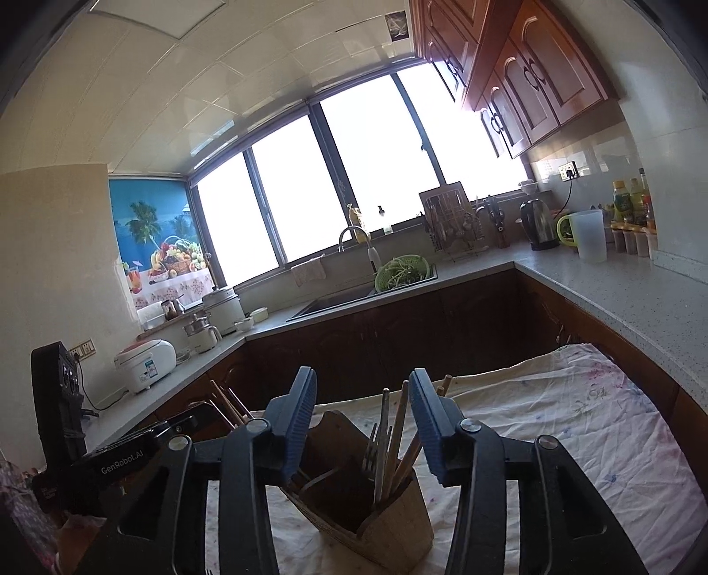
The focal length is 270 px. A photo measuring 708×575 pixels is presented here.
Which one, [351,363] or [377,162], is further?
[377,162]

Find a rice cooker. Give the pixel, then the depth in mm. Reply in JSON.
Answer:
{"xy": [146, 363], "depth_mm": 991}

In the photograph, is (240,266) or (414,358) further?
(240,266)

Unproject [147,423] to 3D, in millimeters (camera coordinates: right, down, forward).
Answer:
(-821, 463, 736)

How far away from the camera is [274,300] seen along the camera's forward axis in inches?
77.35

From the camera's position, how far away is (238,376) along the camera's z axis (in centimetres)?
131.8

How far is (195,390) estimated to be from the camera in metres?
1.034

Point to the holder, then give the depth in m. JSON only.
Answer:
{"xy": [378, 512], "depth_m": 0.151}

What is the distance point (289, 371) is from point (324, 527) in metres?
1.293

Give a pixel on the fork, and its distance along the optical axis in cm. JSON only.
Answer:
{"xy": [371, 451], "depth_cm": 19.4}

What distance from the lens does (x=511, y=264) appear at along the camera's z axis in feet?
3.321

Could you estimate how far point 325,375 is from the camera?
1.394m

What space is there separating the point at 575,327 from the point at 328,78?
210.2 cm

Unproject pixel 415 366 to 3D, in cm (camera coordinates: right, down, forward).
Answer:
(26.6, 29.8, 126.4)

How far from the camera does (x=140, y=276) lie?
1435 mm

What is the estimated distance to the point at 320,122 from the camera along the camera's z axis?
1.707 m

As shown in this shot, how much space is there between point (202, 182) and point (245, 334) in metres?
1.649

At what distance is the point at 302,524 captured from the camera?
0.274m

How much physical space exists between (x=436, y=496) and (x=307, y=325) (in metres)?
1.123
